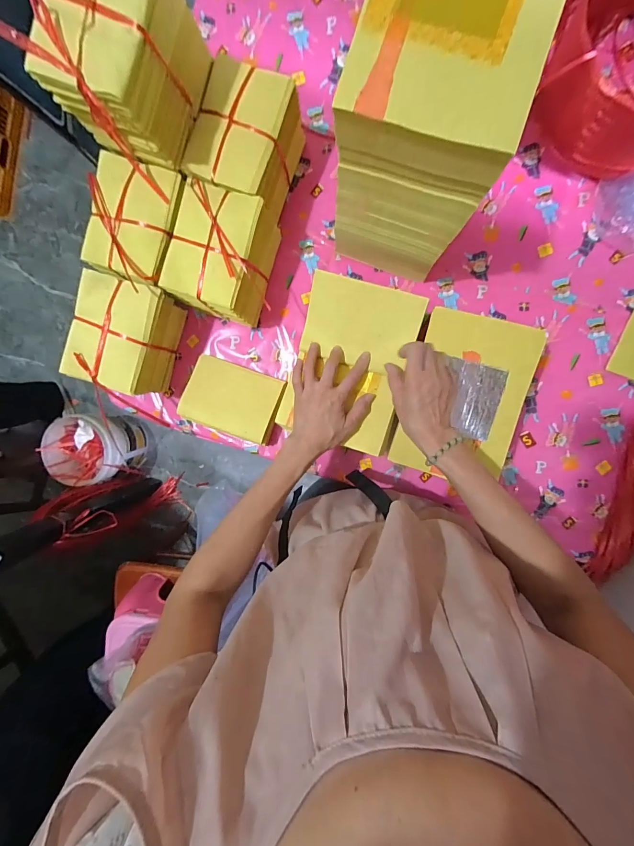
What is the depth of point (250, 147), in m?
0.49
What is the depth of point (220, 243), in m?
0.51
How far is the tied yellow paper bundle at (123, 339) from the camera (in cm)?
59.4
